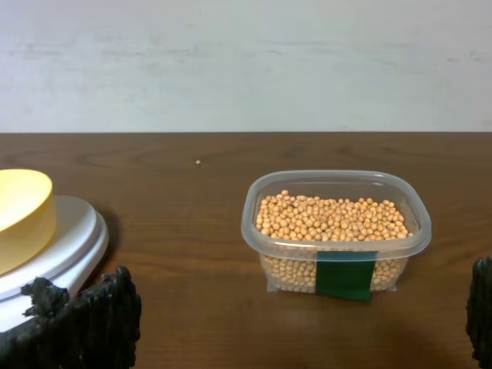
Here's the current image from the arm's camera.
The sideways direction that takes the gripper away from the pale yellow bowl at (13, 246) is right.
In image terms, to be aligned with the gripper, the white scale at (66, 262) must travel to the right.
